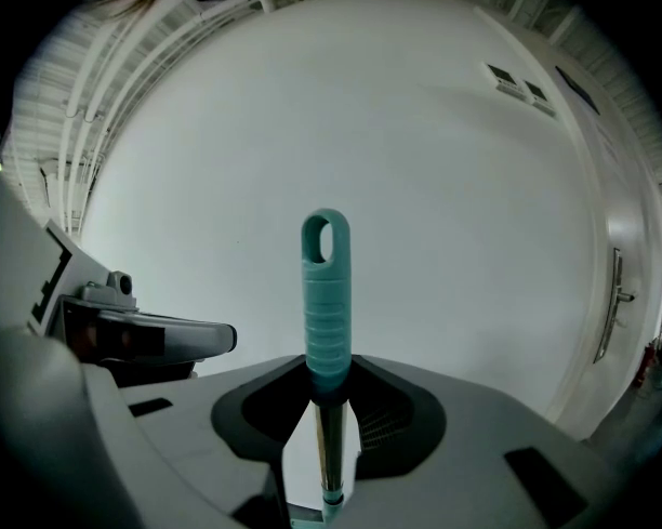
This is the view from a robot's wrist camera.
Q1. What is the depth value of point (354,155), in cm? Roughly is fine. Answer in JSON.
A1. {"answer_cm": 20}

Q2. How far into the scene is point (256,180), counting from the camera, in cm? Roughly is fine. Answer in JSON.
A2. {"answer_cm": 23}

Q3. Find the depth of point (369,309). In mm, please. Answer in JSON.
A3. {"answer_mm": 203}

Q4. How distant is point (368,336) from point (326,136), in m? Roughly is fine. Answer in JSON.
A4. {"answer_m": 0.29}

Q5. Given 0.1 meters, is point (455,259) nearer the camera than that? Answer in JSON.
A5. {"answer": false}

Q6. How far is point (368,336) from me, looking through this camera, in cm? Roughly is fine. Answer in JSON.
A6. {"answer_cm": 20}

